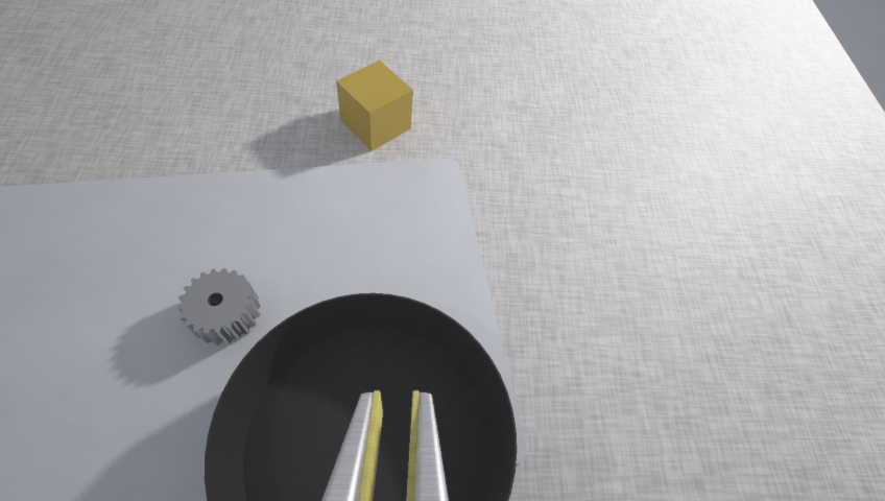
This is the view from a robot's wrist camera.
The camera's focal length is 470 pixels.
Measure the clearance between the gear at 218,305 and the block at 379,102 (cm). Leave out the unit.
14.0

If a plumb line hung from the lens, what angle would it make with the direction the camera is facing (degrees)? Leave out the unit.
30

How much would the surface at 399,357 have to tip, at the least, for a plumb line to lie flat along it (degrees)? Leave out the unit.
90

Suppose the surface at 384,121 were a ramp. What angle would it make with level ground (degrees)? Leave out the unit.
90

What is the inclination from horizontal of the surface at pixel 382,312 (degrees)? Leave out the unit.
78

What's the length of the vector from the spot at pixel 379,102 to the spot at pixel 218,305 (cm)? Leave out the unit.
17.6

